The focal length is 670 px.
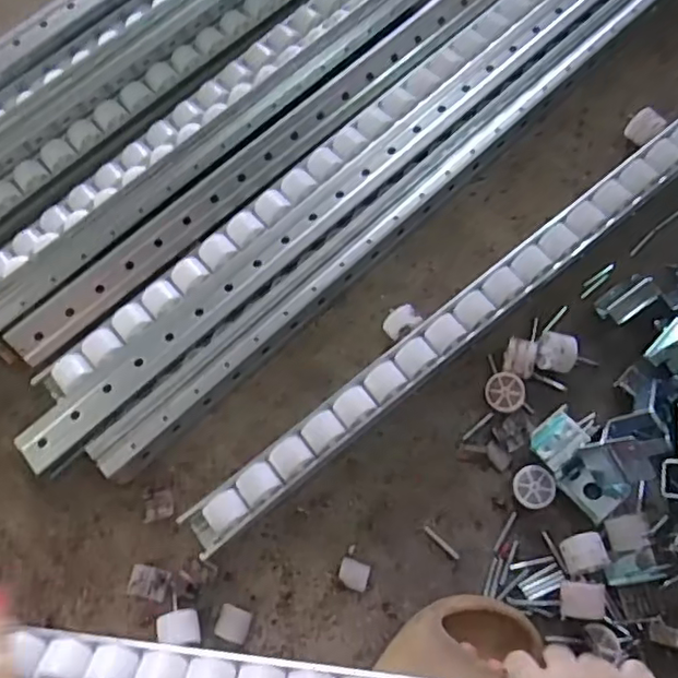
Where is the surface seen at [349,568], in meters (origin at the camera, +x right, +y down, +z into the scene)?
(0.010, 0.198, 0.585)

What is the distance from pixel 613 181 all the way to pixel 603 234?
0.05m

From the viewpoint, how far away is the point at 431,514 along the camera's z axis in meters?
0.59

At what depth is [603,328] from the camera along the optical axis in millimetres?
642

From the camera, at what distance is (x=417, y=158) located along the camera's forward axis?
0.68m

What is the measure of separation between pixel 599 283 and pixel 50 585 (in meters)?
0.59

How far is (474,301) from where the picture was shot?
0.62 metres

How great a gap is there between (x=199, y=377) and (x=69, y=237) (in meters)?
0.20

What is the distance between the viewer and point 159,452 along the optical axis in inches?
25.10

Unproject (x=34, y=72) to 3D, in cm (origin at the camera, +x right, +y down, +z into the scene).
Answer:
(-34.1, -29.9, 75.5)

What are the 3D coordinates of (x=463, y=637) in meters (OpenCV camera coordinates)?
(0.098, 0.233, 0.528)

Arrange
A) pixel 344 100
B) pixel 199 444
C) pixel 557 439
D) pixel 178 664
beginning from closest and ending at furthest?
pixel 178 664 < pixel 557 439 < pixel 199 444 < pixel 344 100

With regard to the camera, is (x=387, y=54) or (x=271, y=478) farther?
(x=387, y=54)

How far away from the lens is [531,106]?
68.5cm

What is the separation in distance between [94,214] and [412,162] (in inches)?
12.69

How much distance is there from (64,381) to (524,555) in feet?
1.46

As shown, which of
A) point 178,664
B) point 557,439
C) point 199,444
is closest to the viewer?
point 178,664

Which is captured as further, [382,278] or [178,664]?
[382,278]

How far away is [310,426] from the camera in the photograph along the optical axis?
1.968 ft

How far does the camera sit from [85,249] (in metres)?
0.67

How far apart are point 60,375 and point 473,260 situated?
417mm

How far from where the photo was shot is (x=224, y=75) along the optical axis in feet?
2.44

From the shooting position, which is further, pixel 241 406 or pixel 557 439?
pixel 241 406
